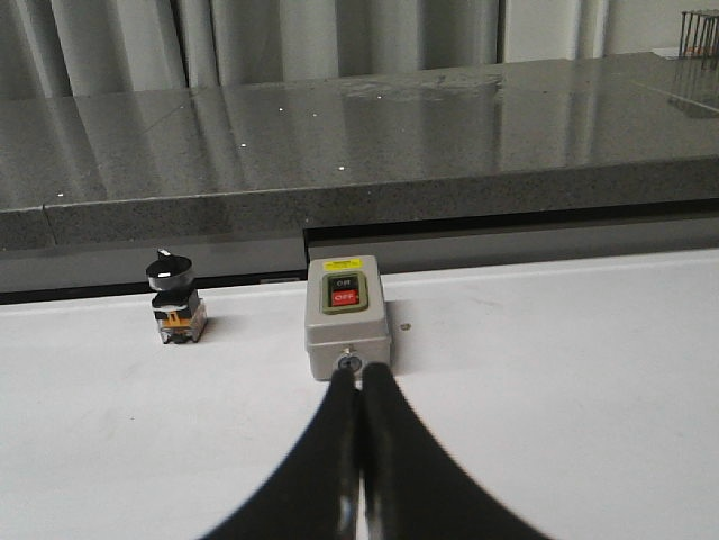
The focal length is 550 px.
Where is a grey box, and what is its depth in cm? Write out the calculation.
Pixel: (347, 314)
Edge pixels: (304, 321), (387, 313)
Span in the image = sqrt((387 - 304)^2 + (321 - 313)^2) = 83 px
Actual span: about 5.7 cm
Depth = focal length * actual span / span in the image = 550 * 5.7 / 83 = 37.8 cm
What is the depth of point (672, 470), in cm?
30.7
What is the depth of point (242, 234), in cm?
51.7
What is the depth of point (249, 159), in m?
0.579
